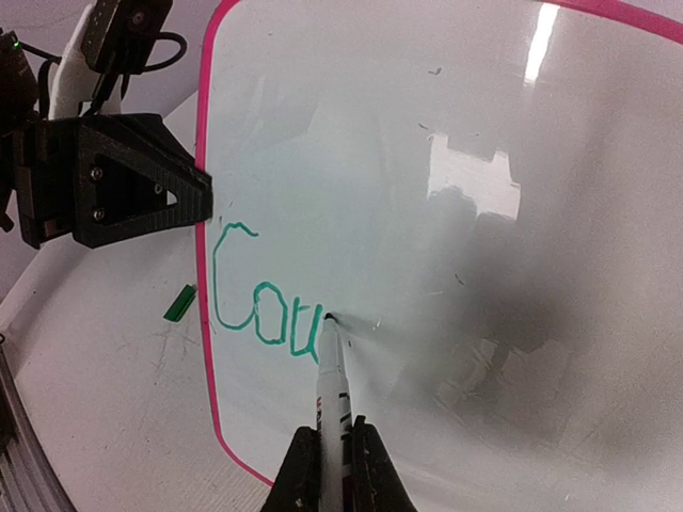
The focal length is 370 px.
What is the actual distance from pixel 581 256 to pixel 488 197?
0.108 ft

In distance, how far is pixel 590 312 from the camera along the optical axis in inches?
3.62

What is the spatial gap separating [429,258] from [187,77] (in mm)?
716

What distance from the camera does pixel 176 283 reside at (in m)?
0.372

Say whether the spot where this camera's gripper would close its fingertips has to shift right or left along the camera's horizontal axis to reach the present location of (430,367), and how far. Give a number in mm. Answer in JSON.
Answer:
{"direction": "right", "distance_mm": 33}

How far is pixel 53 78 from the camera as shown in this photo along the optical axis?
151 mm

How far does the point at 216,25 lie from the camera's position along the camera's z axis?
0.126 metres

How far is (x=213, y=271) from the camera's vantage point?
17.0 cm

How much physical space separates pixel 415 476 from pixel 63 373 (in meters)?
0.408

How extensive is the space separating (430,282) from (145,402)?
0.311m

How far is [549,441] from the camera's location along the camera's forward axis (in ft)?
0.358

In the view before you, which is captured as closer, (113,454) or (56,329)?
(113,454)

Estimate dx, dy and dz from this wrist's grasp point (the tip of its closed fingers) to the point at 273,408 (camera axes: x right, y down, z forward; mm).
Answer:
(-34, 28, 86)

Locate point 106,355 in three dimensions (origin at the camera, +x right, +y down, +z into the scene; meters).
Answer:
(-0.249, 0.108, 0.341)

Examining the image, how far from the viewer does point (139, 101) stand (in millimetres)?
573

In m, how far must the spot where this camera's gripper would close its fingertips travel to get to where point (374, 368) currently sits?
0.048

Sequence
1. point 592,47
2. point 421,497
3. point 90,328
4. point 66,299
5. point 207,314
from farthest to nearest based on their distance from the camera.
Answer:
point 66,299 → point 90,328 → point 207,314 → point 421,497 → point 592,47

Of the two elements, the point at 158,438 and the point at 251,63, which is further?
the point at 158,438

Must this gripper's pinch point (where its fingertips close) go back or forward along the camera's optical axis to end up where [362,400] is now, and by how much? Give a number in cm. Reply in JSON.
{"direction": "forward", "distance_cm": 5.3}

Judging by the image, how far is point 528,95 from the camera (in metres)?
0.084

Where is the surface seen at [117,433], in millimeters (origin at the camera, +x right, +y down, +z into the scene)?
(-211, 172, 290)

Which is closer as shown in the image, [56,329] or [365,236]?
[365,236]

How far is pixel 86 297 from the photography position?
0.398 m

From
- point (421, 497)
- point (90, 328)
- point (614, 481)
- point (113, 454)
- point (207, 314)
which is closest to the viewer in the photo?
point (614, 481)

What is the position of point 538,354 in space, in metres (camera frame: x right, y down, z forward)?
(0.067, 0.032, 0.104)

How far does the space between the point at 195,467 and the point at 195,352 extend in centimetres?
10.8

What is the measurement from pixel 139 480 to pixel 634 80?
407mm
